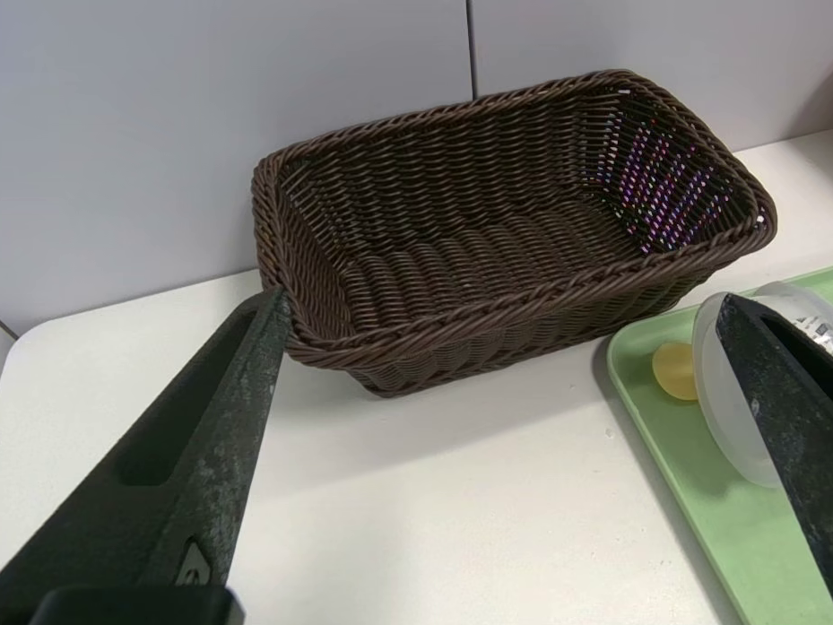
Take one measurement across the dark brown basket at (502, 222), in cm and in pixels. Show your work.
Physical size ≈ 19.0 cm
Opposite edges: (479, 99), (547, 351)
Apparent size = √((547 − 479)² + (351 − 99)²) = 261 px
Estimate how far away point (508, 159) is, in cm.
45.0
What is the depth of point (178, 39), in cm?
34.6
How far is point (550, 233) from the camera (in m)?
0.47
